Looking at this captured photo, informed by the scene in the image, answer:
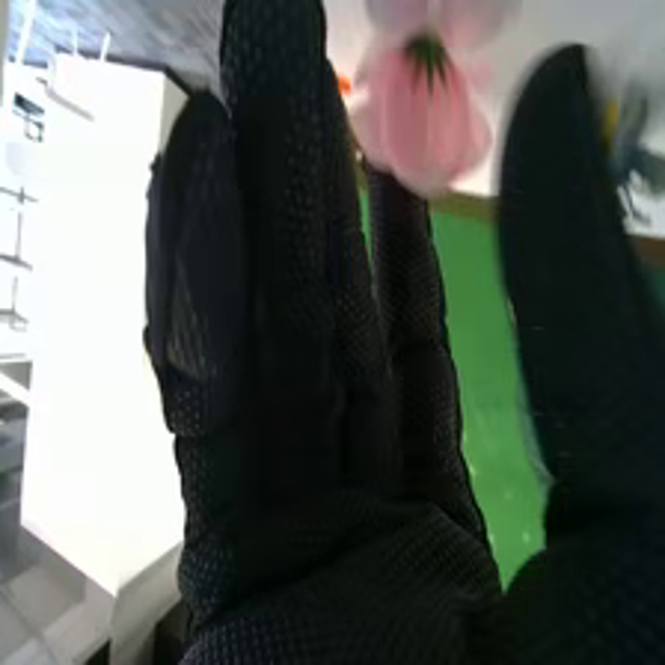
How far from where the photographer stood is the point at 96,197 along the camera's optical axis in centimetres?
219.4

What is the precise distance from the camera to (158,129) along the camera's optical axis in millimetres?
2144

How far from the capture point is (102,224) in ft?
7.188

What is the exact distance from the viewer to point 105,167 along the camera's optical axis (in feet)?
7.177

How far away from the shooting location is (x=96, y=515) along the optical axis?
2258mm

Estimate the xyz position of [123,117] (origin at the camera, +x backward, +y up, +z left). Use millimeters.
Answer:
(-2183, 788, 1396)

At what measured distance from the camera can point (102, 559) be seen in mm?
2261

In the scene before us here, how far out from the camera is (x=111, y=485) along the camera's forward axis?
2.253 metres

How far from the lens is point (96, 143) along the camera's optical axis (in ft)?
7.213

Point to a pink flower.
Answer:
(423, 120)
